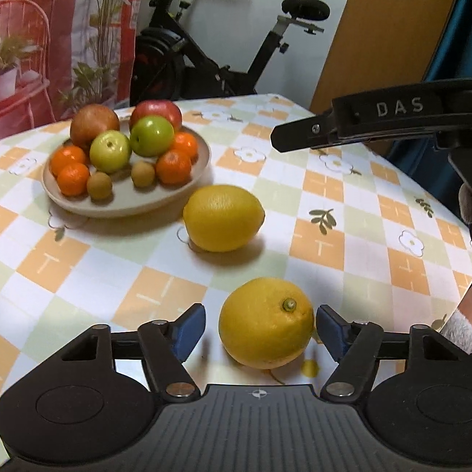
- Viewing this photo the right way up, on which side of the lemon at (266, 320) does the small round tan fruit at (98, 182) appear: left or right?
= left
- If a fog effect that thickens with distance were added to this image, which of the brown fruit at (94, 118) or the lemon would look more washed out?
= the brown fruit
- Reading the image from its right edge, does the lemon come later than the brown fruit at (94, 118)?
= no
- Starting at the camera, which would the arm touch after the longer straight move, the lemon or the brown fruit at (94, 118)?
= the brown fruit
